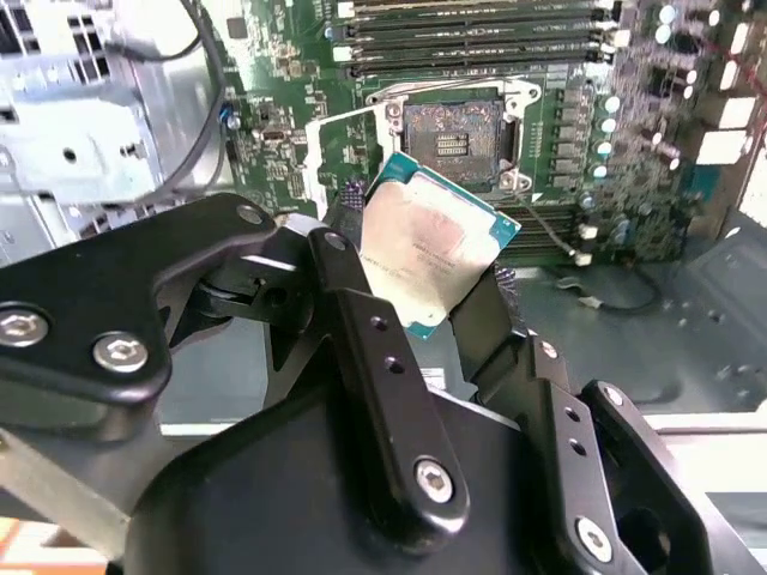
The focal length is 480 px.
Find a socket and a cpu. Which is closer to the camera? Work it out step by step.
Socket: at (454, 128), depth ≈ 28.8 cm
Cpu: at (435, 240), depth ≈ 14.2 cm
Depths: 14.2 < 28.8
Closer to the camera: cpu
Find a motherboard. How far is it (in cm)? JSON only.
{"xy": [289, 119], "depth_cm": 29.1}
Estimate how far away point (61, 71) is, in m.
0.244
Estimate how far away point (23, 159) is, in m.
0.225
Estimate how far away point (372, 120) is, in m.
0.289
